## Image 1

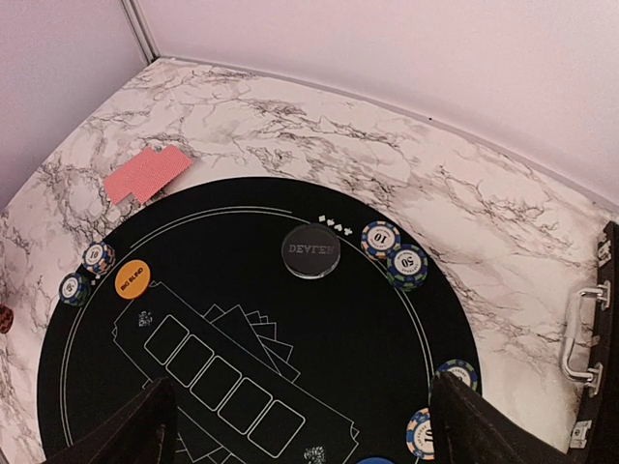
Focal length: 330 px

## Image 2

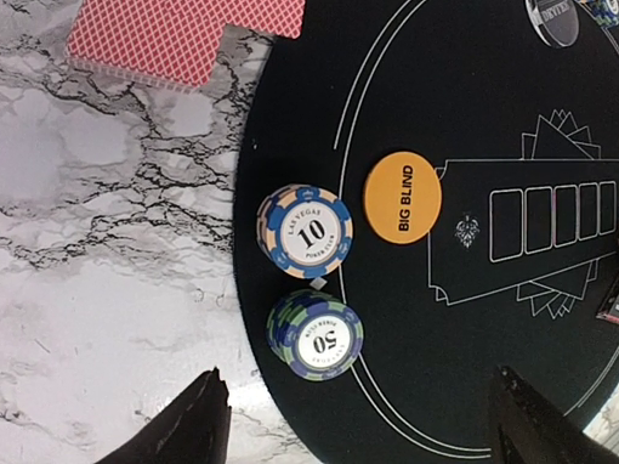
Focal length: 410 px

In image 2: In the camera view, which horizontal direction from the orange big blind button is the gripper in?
left
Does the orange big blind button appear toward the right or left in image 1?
left
